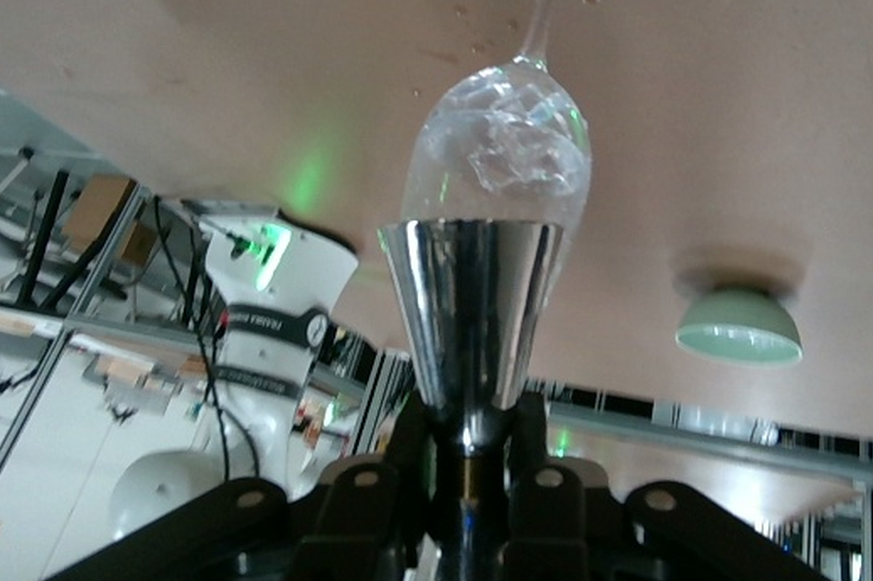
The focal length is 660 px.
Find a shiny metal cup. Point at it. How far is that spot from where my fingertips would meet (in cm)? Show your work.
Where the fingertips would meet: at (473, 454), depth ≈ 16.4 cm
Shiny metal cup: at (469, 277), depth ≈ 13.2 cm
Ahead = object depth − fingertip depth = 13.2 − 16.4 = -3.2 cm
Right of the fingertips ≈ 0.1 cm
Down from the fingertips ≈ -4.8 cm
Distance = √(ahead² + right² + down²) = √((-3.2)² + 0.1² + (-4.8)²) = 5.8 cm
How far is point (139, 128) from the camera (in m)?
0.68
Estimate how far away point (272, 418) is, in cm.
77.6
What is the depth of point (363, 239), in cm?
84.5
